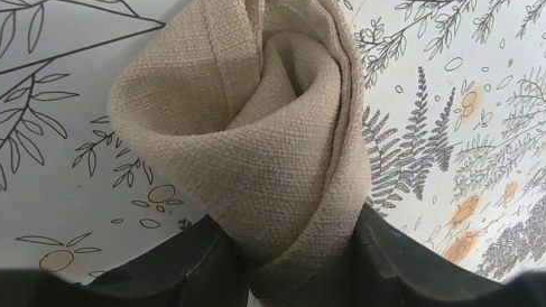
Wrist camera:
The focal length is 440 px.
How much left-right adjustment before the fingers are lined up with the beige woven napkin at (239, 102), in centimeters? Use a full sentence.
The lateral offset of the beige woven napkin at (239, 102) from the gripper fingertips is 1.5 centimeters left.
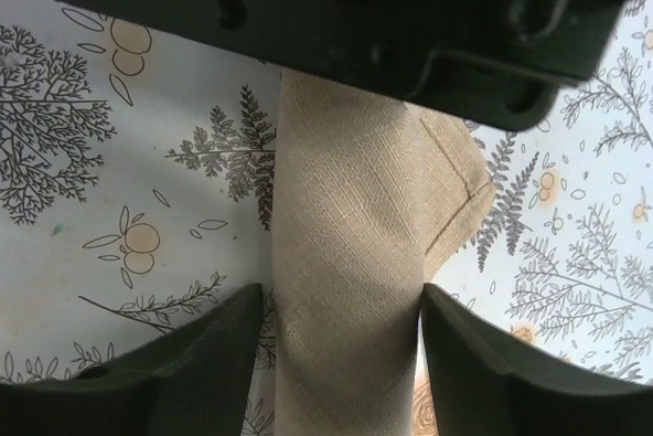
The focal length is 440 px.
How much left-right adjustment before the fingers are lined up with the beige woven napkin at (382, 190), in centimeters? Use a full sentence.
The lateral offset of the beige woven napkin at (382, 190) from the gripper fingertips is 1.3 centimeters right.
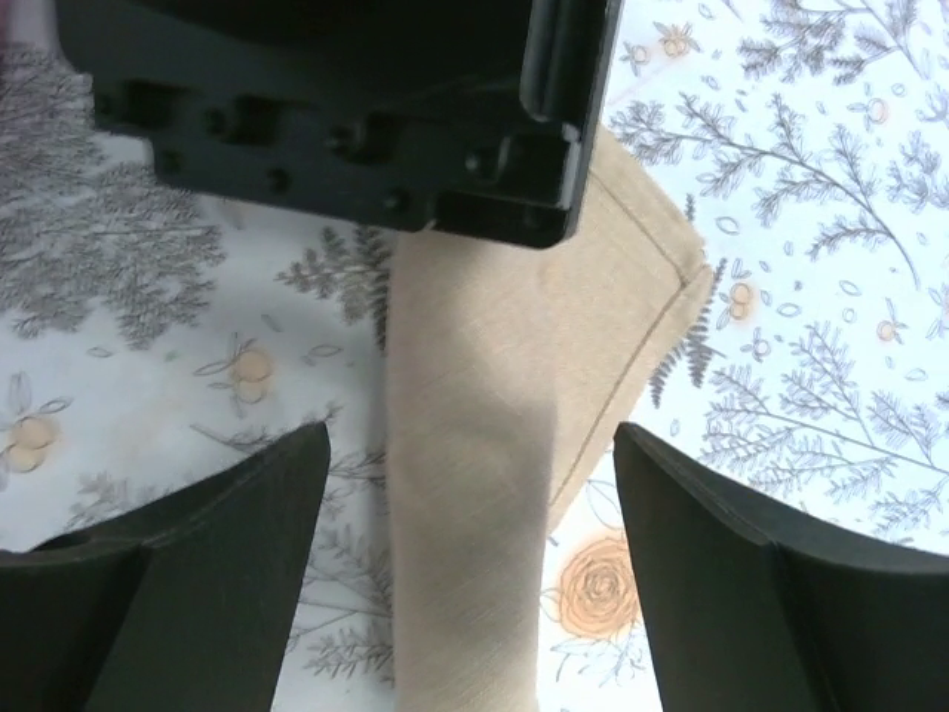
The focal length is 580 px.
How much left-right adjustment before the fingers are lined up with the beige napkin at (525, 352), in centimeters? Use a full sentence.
The lateral offset of the beige napkin at (525, 352) from the gripper fingertips is 1.6 centimeters right.
